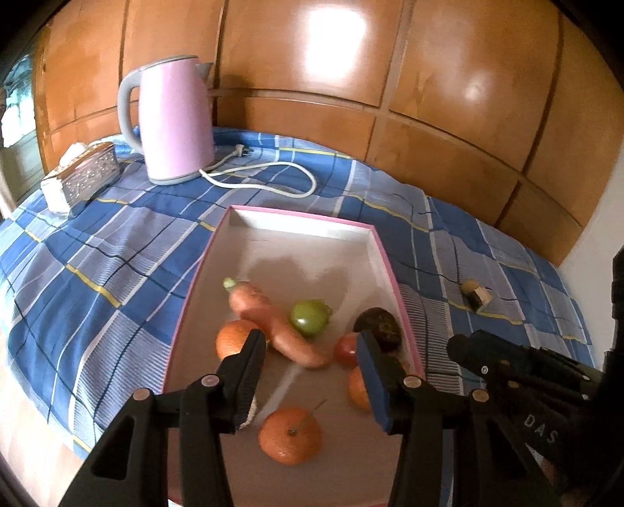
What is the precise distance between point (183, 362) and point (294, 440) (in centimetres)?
9.9

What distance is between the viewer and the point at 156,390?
0.145 metres

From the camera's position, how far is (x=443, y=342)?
21.8 cm

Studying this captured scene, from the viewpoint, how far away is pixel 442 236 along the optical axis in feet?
1.171

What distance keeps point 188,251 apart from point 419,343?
0.900ft

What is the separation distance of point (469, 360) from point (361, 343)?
0.082 m

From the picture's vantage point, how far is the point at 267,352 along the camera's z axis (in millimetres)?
186

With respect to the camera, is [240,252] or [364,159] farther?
[364,159]

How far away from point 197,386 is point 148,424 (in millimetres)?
24

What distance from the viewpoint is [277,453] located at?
0.111m

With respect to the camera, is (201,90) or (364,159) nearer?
(201,90)

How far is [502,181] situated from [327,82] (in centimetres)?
46.6

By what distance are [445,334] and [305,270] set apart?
175 mm

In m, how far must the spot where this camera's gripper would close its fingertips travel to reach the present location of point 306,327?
0.057

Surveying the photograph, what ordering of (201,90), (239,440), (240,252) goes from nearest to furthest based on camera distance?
1. (239,440)
2. (240,252)
3. (201,90)

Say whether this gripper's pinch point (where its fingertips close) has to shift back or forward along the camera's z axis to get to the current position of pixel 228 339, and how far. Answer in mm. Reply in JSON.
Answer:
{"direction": "forward", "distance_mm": 21}

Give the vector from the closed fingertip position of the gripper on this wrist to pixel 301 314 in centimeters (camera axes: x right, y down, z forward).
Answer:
(-0.6, -0.1, 5.6)

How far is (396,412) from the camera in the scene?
0.064 m

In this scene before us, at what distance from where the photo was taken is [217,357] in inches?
6.84

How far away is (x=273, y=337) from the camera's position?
17.4 cm

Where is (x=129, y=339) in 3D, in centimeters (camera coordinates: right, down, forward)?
(-16.3, 6.1, 16.5)

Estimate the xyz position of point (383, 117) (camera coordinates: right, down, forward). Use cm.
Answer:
(15.5, -32.4, 41.2)

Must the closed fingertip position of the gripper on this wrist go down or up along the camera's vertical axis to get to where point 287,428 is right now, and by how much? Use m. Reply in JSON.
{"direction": "down", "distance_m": 0.058}

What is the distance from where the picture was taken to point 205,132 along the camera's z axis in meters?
0.356

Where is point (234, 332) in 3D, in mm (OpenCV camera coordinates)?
(-51, 41, 155)

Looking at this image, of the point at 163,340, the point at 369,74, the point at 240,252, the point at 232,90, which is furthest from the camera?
the point at 232,90

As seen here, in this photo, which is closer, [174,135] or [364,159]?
[174,135]
